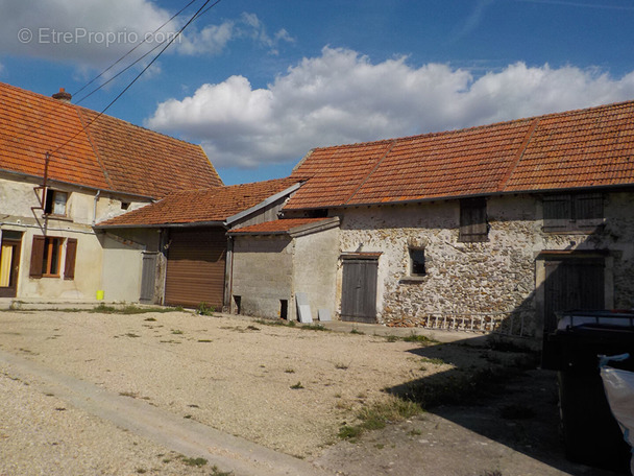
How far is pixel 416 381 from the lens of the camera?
23.3 ft

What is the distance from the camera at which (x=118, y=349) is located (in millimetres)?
8781

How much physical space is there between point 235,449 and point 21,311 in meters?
12.0

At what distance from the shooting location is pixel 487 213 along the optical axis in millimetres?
13906

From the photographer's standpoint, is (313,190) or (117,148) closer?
(313,190)

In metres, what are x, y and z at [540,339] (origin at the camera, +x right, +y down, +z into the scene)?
(5.70, 2.59, 12.30)

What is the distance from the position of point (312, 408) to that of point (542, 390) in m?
3.48

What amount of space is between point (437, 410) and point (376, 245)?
10.3 m

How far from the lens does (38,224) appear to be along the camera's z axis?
58.4 feet

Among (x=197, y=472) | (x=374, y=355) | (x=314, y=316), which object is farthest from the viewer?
(x=314, y=316)

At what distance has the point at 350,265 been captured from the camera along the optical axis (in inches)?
643

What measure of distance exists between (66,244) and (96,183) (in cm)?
275

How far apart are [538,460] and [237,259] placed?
1294 centimetres

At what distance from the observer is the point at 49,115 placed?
2066 cm

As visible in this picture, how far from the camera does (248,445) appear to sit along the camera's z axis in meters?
4.48

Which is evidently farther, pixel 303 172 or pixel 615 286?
pixel 303 172

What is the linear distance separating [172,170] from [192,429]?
68.8 feet

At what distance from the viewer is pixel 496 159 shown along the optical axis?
14.9 meters

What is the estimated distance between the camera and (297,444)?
4559mm

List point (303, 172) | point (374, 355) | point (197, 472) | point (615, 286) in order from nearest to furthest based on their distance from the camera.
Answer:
point (197, 472) < point (374, 355) < point (615, 286) < point (303, 172)

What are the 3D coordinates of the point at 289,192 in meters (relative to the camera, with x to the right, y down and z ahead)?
(-1.04, -1.71, 18.19)

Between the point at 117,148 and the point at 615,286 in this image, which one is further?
the point at 117,148

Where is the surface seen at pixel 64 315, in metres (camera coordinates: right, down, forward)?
(-6.89, 2.12, 13.16)
